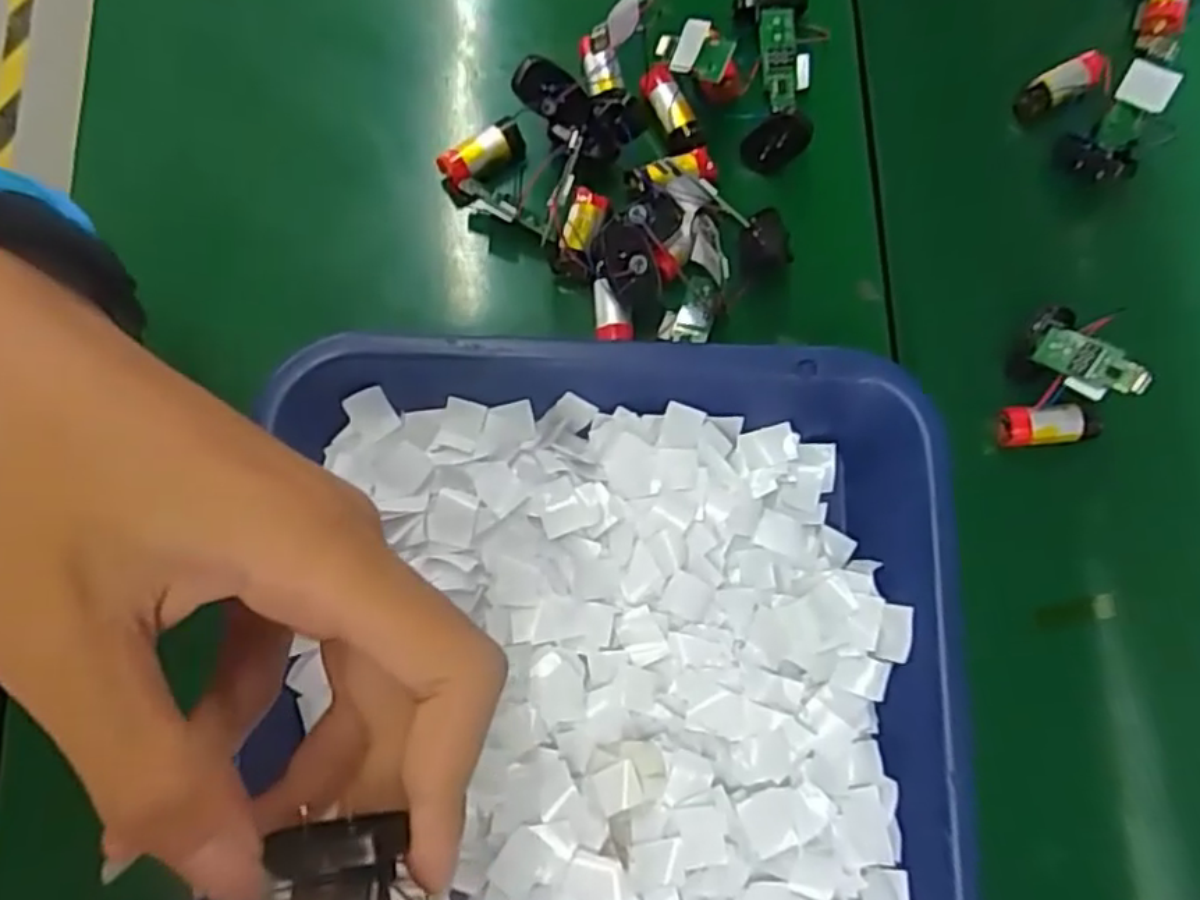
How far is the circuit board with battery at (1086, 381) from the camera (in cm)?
32.3
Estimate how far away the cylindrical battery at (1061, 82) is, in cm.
36.9
